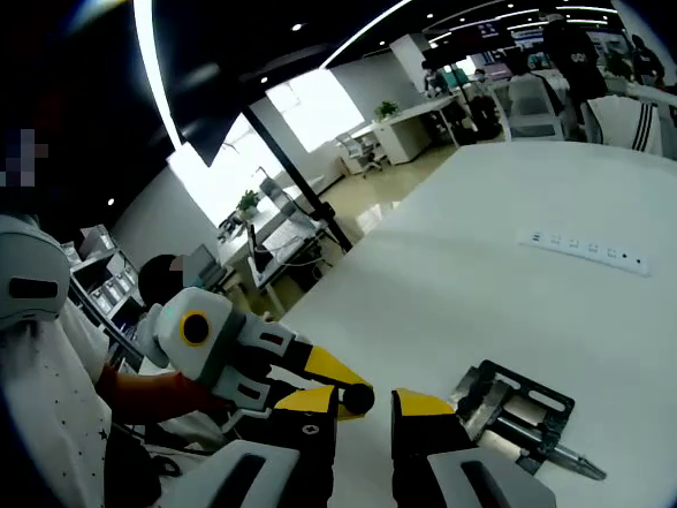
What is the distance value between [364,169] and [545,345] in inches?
172.93

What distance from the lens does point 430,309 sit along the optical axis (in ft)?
1.339

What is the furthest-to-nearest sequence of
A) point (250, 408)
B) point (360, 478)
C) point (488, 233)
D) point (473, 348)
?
point (488, 233) → point (473, 348) → point (360, 478) → point (250, 408)

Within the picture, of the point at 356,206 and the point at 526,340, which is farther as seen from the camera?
the point at 356,206

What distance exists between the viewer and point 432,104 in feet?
9.817

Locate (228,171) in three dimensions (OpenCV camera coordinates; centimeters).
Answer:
(-191.8, -145.9, 377.0)

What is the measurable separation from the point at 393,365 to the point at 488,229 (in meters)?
0.363

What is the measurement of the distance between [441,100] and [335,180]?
262.7 cm

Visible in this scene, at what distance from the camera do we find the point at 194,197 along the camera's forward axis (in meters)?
3.578

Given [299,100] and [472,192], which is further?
[299,100]

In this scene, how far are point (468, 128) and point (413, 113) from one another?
38.93 inches

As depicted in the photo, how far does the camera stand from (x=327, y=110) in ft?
14.183

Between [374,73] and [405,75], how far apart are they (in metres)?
0.850

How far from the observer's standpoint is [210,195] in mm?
3704

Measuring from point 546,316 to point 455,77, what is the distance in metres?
3.769

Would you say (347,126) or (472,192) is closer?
(472,192)

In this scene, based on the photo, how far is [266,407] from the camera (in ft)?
0.481

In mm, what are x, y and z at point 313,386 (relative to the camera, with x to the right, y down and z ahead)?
(-50, 247, 409)

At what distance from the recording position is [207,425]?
24.66 inches

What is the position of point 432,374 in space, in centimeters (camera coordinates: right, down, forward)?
(13.7, 17.7, 30.8)

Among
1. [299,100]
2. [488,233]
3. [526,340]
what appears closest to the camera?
[526,340]

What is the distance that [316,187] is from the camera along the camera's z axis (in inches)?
84.21

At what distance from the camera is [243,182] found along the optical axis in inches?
154.24
